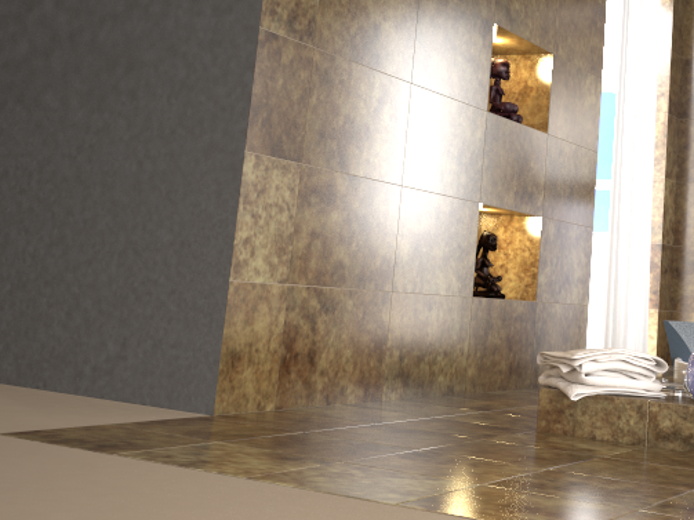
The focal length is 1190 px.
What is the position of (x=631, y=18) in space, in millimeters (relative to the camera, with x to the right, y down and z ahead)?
(1416, -1192, 5772)

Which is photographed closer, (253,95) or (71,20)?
(253,95)

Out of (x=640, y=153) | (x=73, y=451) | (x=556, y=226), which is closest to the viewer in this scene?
(x=73, y=451)

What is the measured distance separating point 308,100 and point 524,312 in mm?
1759

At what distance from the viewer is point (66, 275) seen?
3.72 m

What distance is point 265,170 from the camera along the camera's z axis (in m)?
3.47

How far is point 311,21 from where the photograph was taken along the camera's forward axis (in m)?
3.59

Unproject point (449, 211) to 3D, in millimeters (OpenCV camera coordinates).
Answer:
(373, -176, 4395)

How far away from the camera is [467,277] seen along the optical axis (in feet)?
14.9

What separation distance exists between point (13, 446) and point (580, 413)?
1571 millimetres

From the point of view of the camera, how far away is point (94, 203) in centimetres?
368

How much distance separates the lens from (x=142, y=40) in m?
3.63

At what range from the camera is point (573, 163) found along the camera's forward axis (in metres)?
5.34

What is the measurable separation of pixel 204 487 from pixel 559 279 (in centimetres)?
322

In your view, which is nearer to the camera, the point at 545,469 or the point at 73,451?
the point at 73,451

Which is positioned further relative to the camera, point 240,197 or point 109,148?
point 109,148

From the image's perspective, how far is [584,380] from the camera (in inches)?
135

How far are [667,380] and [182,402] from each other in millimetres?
1396

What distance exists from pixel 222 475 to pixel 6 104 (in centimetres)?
195

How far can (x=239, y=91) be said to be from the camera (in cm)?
342

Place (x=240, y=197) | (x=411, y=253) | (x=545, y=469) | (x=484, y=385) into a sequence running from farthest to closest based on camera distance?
(x=484, y=385)
(x=411, y=253)
(x=240, y=197)
(x=545, y=469)

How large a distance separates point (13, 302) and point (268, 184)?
2.99ft

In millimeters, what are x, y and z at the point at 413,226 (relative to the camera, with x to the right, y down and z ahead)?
(230, -116, 4187)
